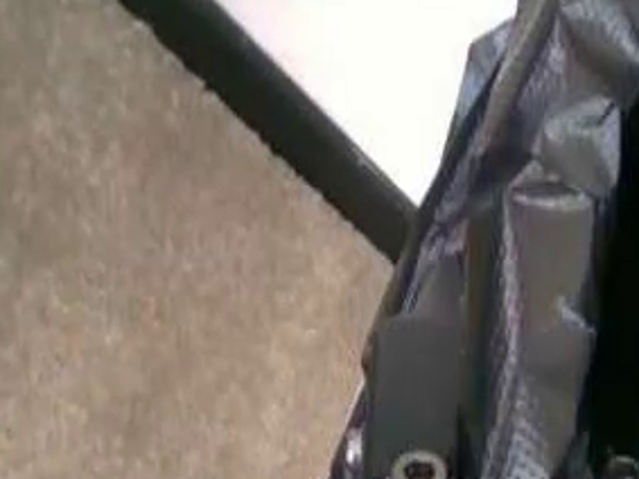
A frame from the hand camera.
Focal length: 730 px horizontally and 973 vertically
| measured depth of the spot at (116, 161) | 46.7 cm |
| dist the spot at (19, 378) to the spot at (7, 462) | 3.3 cm |
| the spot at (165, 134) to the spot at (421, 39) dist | 16.9 cm |
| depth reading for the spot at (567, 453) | 8.9 cm |
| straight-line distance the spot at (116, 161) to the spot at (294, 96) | 12.2 cm |
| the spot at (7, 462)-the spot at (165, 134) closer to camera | The spot at (7, 462) |
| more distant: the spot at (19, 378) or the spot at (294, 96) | The spot at (294, 96) |
